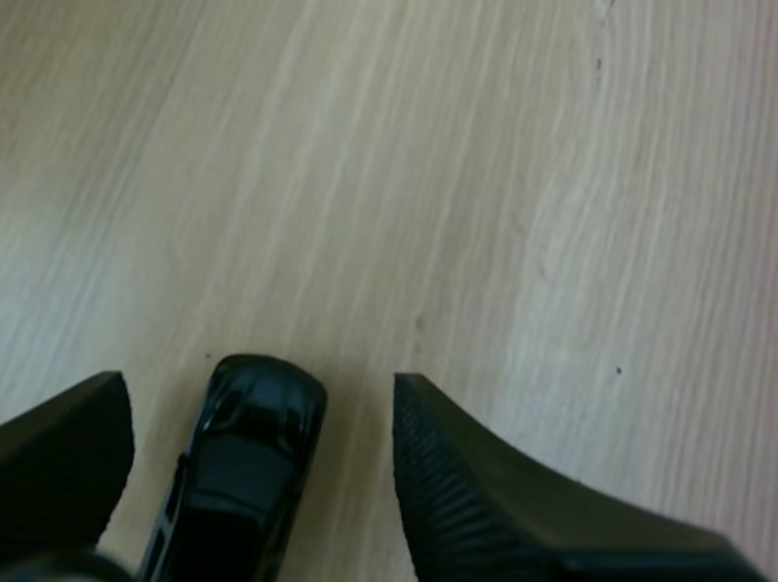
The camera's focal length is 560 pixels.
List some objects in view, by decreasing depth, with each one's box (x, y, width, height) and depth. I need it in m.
1. glossy black object: [140, 355, 187, 227]; 0.109 m
2. glossy black object: [393, 375, 371, 207]; 0.073 m

